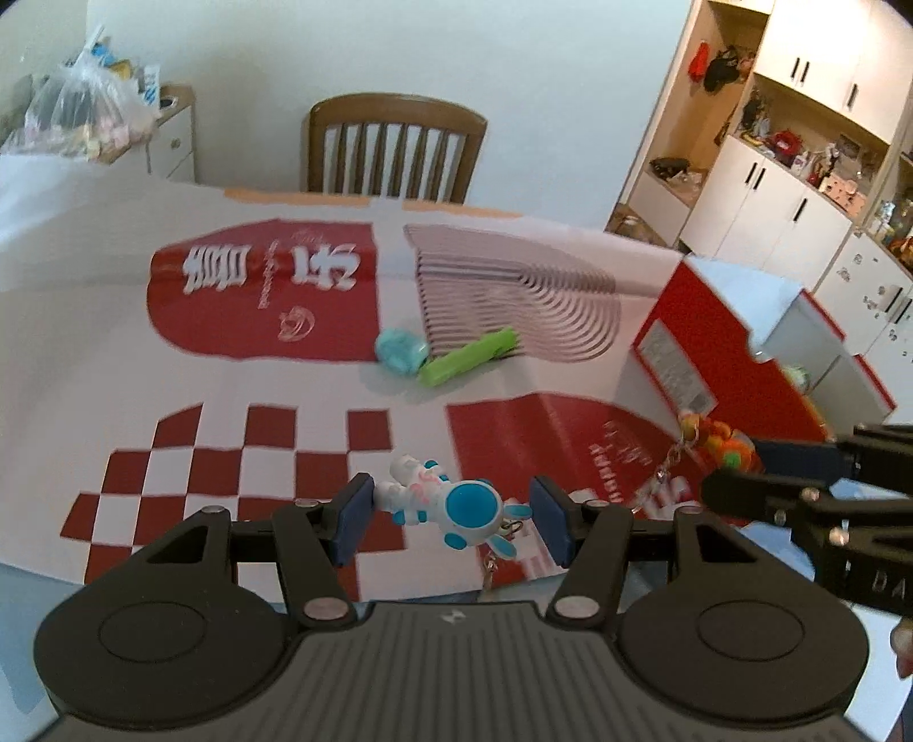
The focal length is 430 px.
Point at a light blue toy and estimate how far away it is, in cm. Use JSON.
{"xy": [400, 349], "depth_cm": 29.9}
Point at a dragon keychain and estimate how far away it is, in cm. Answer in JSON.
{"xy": [719, 437], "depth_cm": 14.7}
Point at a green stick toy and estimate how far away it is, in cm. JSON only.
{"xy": [468, 357], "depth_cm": 31.3}
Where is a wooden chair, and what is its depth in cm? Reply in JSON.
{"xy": [394, 149], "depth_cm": 102.1}
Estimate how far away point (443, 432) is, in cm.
28.3
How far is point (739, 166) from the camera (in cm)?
180.1
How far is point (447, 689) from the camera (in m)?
0.04
